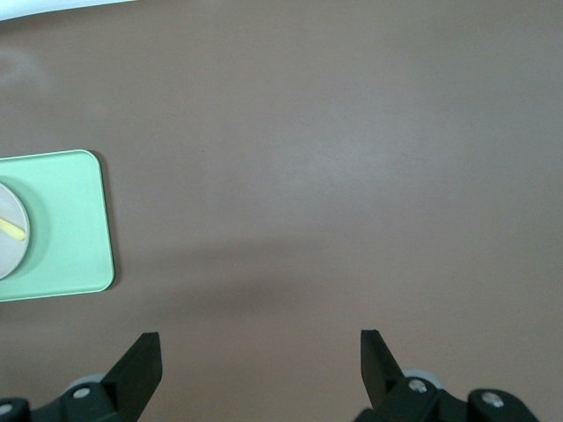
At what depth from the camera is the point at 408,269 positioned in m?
0.623

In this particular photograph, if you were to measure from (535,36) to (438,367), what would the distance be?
2.037ft

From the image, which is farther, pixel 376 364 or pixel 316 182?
pixel 316 182

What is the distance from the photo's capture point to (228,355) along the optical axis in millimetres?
639

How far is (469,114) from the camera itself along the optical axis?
23.90 inches

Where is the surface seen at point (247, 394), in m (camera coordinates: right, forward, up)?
(-0.068, 0.642, -0.346)

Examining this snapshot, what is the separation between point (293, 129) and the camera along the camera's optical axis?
61.7 cm

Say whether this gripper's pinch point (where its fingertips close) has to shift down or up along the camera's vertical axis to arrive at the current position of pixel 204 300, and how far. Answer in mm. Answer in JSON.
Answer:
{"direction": "down", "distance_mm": 105}

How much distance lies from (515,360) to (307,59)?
0.673 meters

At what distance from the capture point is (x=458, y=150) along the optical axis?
61.1 centimetres

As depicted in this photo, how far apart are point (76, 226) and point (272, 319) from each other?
0.406 metres

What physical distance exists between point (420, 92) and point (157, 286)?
1.960 feet

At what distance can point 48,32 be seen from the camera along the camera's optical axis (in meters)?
0.620

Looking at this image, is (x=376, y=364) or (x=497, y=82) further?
(x=497, y=82)

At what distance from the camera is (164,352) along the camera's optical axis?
0.643 m

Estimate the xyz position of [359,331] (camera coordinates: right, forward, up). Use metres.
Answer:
(0.141, 0.631, -0.222)

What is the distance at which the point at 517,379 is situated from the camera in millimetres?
627

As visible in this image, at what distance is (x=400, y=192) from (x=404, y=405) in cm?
55.9

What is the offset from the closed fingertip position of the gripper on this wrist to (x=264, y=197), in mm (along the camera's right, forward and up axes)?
(-24, 460, 87)

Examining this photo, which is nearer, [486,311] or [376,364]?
[376,364]

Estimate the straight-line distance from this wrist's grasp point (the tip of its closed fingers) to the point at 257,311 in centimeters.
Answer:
48.8

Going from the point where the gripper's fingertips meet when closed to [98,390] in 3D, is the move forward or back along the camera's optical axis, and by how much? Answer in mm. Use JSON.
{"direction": "back", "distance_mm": 58}

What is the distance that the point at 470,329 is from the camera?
0.625 metres

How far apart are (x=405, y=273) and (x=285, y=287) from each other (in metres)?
0.221

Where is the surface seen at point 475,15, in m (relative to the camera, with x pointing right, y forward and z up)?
(0.341, 0.599, 0.350)
